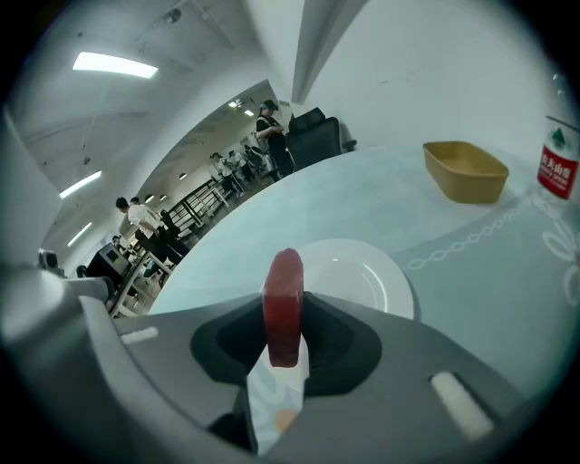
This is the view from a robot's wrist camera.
Q: The surface at (311,131) is how far from the camera?
A: ~1088mm
Q: distance from camera to the surface at (236,178)?
A: ~4330mm
Q: How far away from the viewer does the surface at (325,156) sit?
A: ~1093mm
Q: please estimate depth for the surface at (174,144)
A: ~2389mm
Q: Let me know the depth of the surface at (400,289).
A: ~103mm
